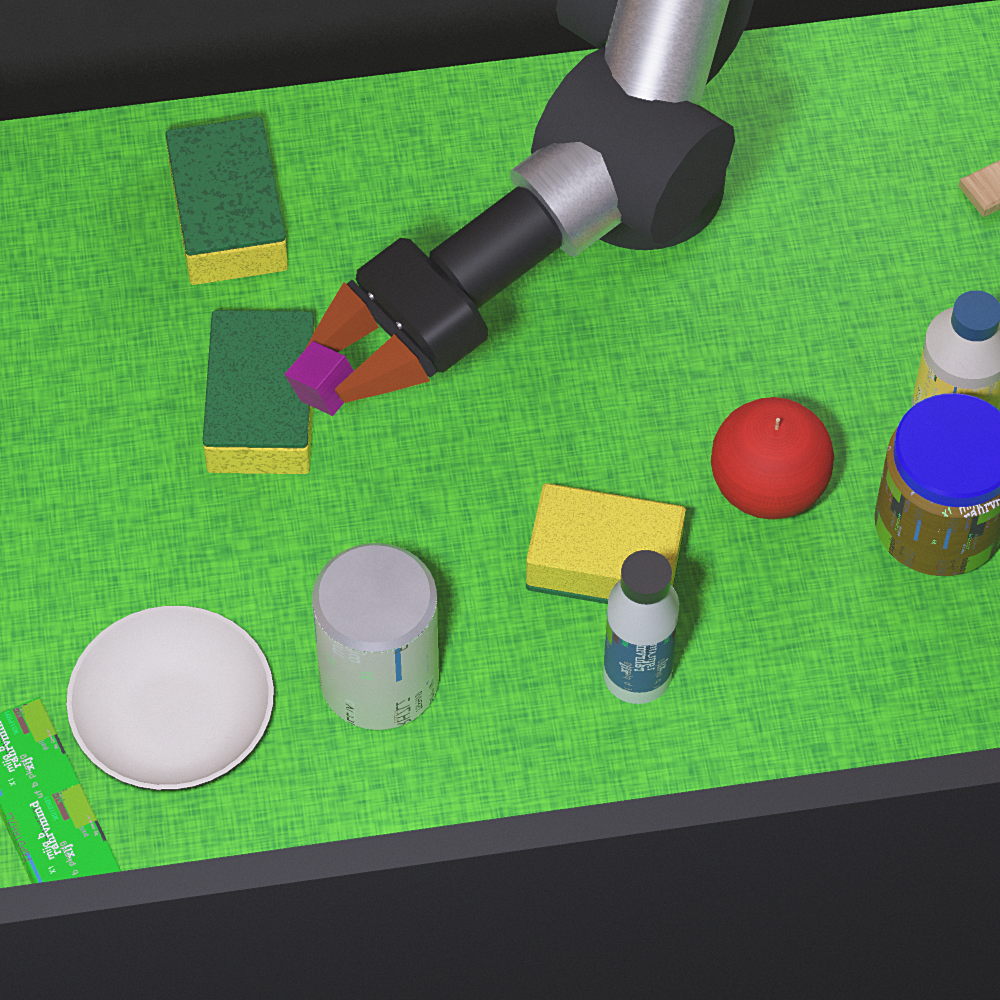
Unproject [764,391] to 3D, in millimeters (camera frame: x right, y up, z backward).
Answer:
(173, 71, -2123)

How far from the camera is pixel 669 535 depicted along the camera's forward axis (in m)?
2.023

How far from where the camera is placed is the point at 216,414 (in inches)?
81.34

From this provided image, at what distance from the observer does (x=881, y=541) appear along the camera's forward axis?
205.7 cm

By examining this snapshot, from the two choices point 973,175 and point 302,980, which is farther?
point 973,175

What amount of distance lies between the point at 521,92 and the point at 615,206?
319mm

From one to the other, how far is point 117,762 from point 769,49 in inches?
27.69

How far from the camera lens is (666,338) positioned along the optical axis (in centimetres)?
214.4

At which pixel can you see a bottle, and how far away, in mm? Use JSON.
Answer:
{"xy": [641, 629], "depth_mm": 1925}

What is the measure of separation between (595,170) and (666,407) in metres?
0.228

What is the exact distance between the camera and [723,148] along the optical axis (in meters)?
1.970

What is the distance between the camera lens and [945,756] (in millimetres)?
1717

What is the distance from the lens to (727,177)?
2211mm

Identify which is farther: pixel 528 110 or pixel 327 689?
pixel 528 110

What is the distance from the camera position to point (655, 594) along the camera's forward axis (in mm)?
1900

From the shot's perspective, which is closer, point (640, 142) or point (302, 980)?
point (302, 980)

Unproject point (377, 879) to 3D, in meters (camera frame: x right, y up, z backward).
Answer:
(-0.064, -0.198, -1.692)

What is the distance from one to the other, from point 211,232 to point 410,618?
362mm
